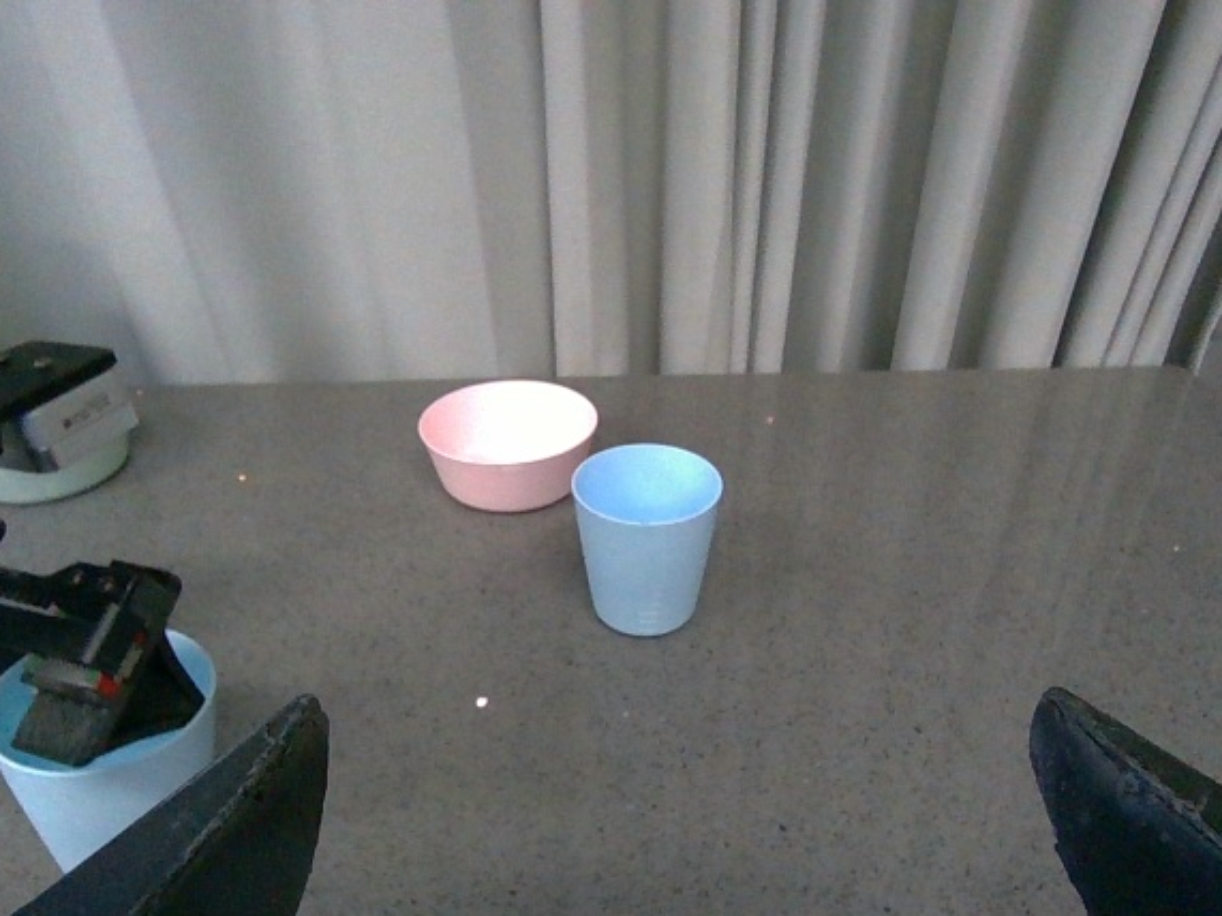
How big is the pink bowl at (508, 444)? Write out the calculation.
True size ~ 11.2 cm
Opposite edges: (426, 446), (589, 446)
Size in pixels = 589 - 426 = 163 px
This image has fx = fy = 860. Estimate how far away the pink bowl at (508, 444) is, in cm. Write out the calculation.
Distance = focal length * true size / size in pixels = 860 * 11.2 / 163 = 59.1 cm
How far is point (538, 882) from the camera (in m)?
0.33
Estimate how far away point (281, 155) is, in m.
0.64
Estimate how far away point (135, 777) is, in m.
0.30
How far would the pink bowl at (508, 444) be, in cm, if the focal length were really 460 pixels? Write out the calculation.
Distance = focal length * true size / size in pixels = 460 * 11.2 / 163 = 31.6 cm
